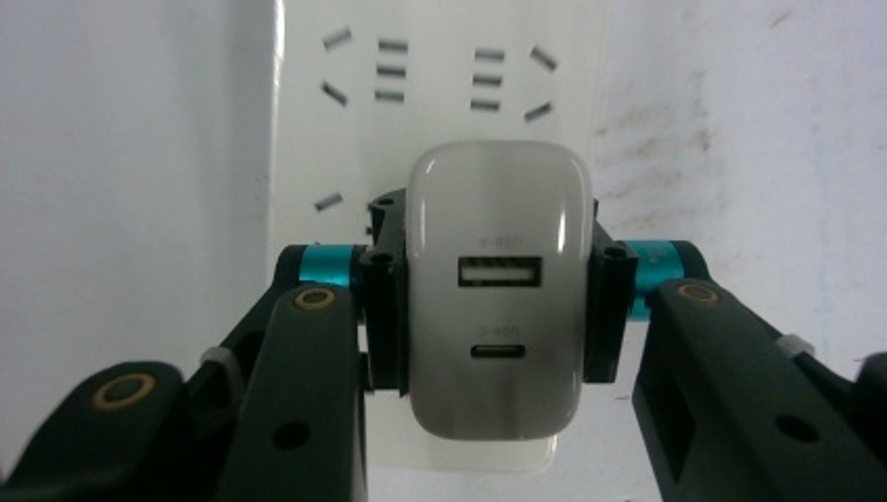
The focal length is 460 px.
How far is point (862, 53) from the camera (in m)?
0.150
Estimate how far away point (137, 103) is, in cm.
14.6
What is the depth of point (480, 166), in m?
0.083
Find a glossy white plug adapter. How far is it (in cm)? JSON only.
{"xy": [501, 203], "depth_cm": 8.2}
